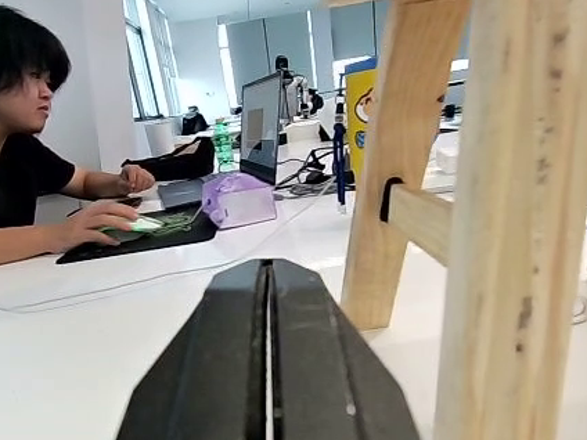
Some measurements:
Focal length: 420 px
Say the depth of the spot at pixel (266, 94). I need it in inches. Digits only.
=> 39.0
Say which is more distant from the camera: the spot at pixel (79, 339) or the spot at pixel (443, 2).
=> spot at pixel (79, 339)
In this picture, how far from the camera is the spot at pixel (206, 240)? I need it in inches. Digits only.
=> 24.4
From the camera's point of view, is the spot at pixel (125, 212) or the spot at pixel (50, 53) farther away?
=> spot at pixel (50, 53)
Please tell me the depth of the spot at pixel (223, 347) as seen from the camera. I need it in inches. Digits only.
=> 2.5
